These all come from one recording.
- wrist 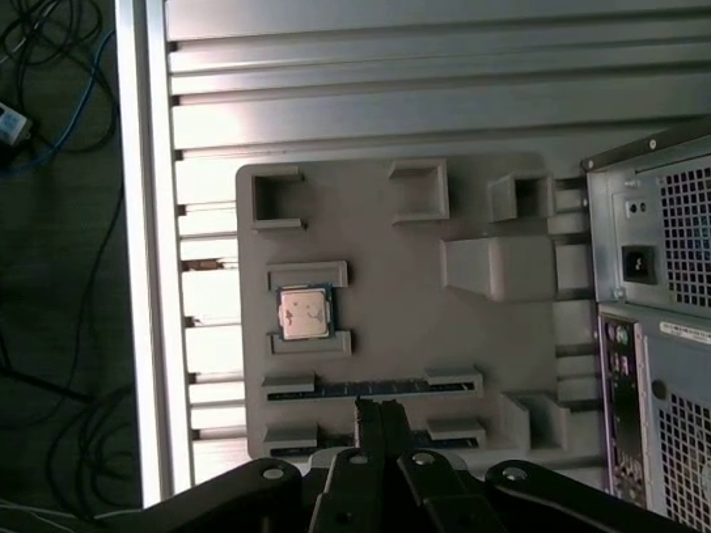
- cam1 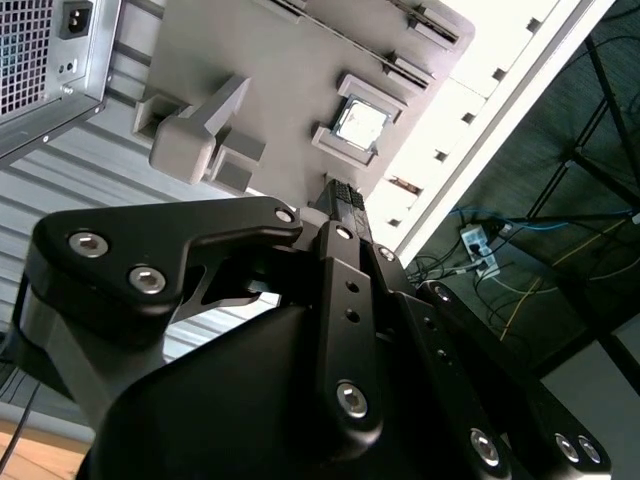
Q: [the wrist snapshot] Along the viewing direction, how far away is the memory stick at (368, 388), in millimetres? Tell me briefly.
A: The depth of the memory stick at (368, 388) is 352 mm.
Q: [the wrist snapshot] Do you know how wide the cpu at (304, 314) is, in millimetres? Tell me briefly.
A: The cpu at (304, 314) is roughly 35 mm across.
